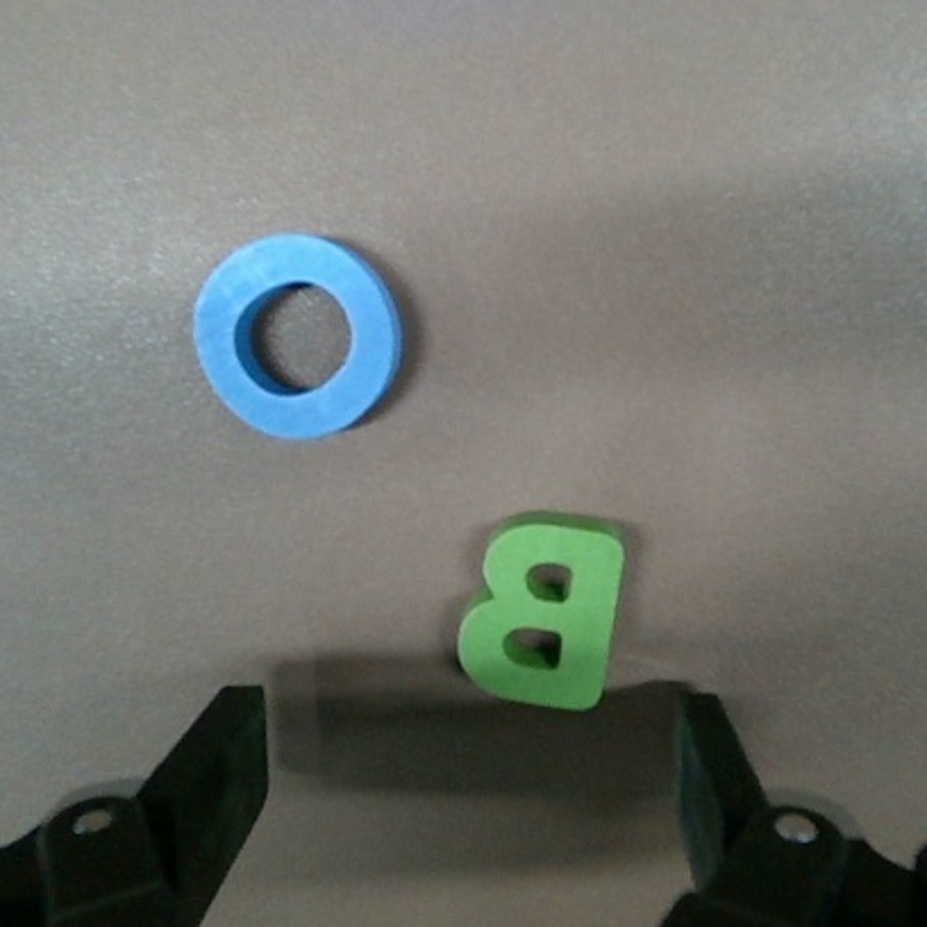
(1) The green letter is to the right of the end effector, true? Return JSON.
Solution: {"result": true}
